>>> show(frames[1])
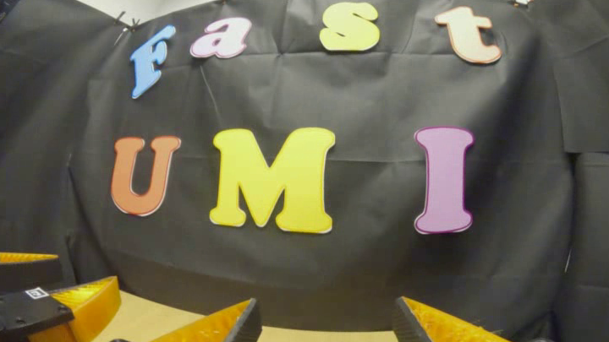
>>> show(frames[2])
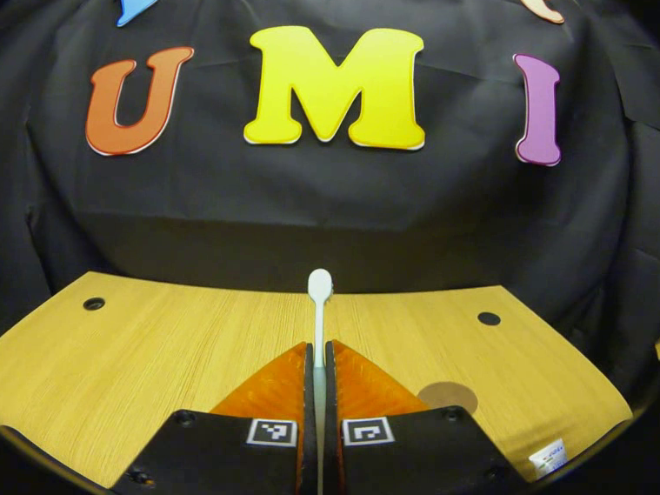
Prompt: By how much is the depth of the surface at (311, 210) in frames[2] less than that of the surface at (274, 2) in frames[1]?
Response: 0.383 metres

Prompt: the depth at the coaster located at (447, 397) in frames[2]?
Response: around 0.290 metres

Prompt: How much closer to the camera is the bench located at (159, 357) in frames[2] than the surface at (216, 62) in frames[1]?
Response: 0.554 metres

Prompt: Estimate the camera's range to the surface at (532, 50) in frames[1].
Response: around 0.599 metres

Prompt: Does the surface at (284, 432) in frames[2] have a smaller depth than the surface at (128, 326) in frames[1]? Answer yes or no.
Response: yes

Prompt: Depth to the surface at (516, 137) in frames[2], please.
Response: around 0.446 metres

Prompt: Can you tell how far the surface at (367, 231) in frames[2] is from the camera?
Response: around 0.514 metres

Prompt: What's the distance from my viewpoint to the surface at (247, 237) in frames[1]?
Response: around 0.712 metres

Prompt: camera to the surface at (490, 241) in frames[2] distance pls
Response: around 0.549 metres

